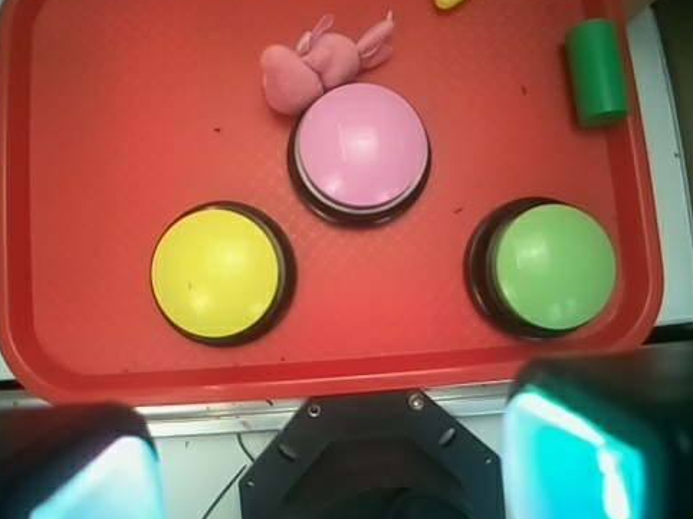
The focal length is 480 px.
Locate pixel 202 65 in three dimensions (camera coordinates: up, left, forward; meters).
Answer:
(0.128, 0.095, 0.307)

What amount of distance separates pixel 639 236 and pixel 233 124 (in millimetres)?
266

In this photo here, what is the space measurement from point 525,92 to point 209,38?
0.699 ft

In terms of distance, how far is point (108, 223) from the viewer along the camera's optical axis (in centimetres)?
29.6

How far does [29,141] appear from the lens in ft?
0.980

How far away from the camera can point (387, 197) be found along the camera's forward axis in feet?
0.898

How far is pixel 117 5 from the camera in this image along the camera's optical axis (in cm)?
30.9

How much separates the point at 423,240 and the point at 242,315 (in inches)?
4.77

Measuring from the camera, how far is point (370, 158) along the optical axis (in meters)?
0.272

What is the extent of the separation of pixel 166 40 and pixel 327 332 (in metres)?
0.220

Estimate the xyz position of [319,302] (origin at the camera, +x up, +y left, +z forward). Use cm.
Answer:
(-2.7, 1.7, 29.6)

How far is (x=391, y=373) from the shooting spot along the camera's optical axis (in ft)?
0.924

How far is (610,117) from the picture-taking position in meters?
0.293

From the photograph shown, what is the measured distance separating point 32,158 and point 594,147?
0.371 m

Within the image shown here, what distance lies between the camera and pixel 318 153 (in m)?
0.273

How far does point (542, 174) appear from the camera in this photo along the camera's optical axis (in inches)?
12.15

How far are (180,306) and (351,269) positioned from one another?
4.12 inches

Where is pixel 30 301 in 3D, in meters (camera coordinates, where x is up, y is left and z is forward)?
(-0.026, 0.201, 0.288)
